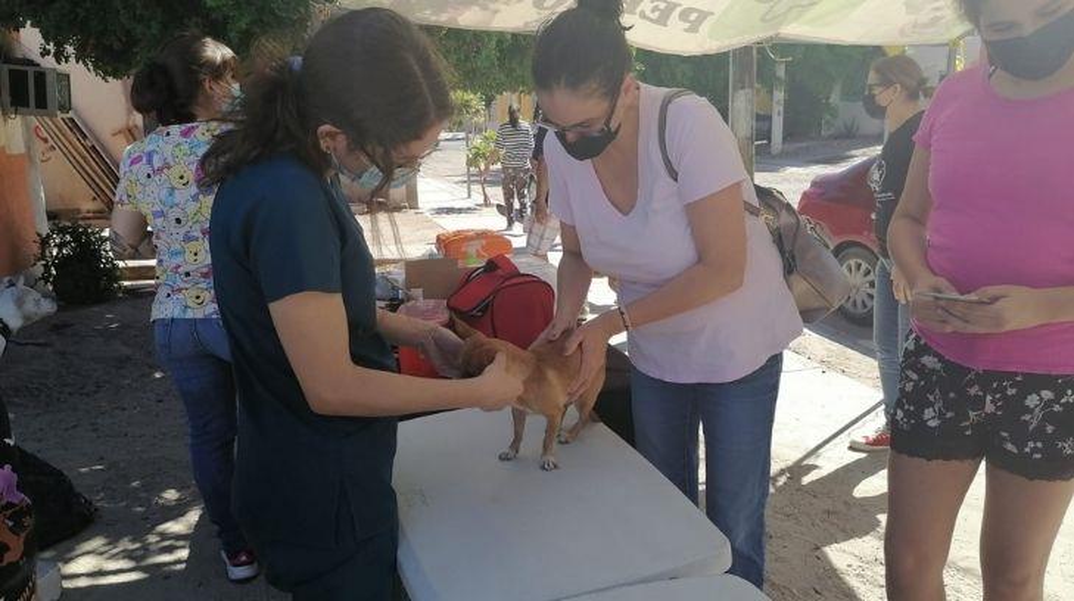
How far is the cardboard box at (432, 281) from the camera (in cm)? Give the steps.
Edge pixels: (403, 269), (469, 269)
True size ≈ 34.1 cm
Size in pixels = 469 − 403 = 66 px
Focal length ≈ 800 px
Depth = focal length × true size ÷ size in pixels = 800 × 34.1 ÷ 66 = 413.3 cm
